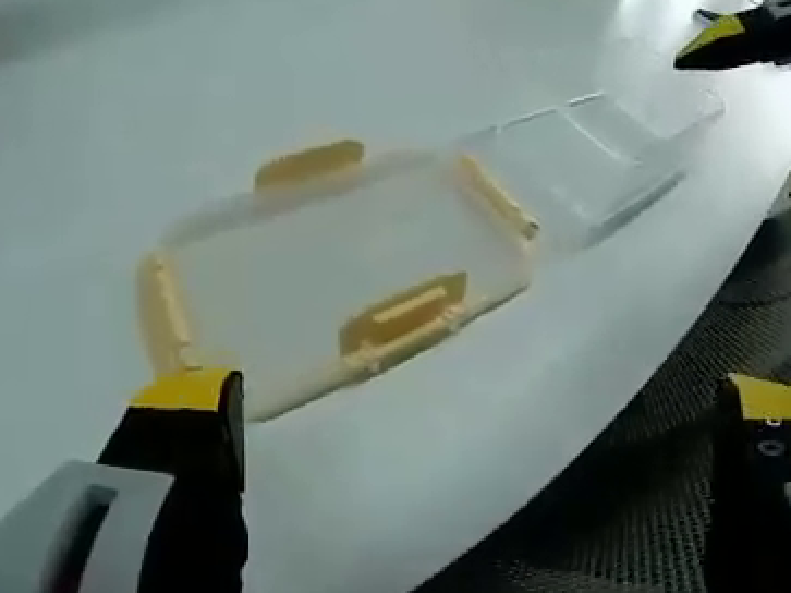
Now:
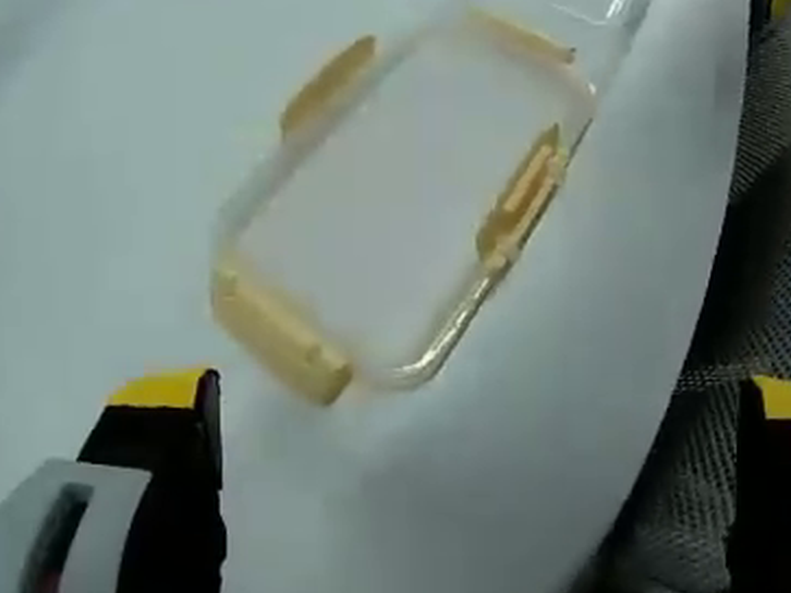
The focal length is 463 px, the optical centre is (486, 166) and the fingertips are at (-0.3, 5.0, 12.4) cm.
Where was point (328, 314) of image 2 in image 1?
[208, 331]
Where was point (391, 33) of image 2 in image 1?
[389, 151]
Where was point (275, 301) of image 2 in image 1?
[178, 301]
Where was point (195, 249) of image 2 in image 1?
[143, 234]
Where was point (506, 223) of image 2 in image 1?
[374, 334]
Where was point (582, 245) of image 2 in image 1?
[447, 388]
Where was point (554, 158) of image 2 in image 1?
[454, 304]
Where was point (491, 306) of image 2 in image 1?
[341, 395]
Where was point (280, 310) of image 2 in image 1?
[177, 308]
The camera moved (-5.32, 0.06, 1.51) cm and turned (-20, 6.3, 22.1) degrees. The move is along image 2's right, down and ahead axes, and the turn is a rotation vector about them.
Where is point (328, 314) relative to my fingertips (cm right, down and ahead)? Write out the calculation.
In image 1: (208, 331)
Lens distortion: too large to triangulate
Estimated depth: about 16.0 cm
Right of the camera: about -5.9 cm
Down from the camera: about 5.5 cm
From the fingertips = (right, down, depth) - fingertips = (-5.9, 5.5, 16.0) - (-0.3, 5.0, 12.4) = (-5.6, 0.5, 3.6) cm
Between the fingers? no
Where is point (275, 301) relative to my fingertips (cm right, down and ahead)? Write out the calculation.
In image 1: (178, 301)
Lens distortion: too large to triangulate
Estimated depth: about 14.7 cm
Right of the camera: about -7.5 cm
Down from the camera: about 4.8 cm
From the fingertips = (right, down, depth) - fingertips = (-7.5, 4.8, 14.7) - (-0.3, 5.0, 12.4) = (-7.2, -0.2, 2.3) cm
Between the fingers? no
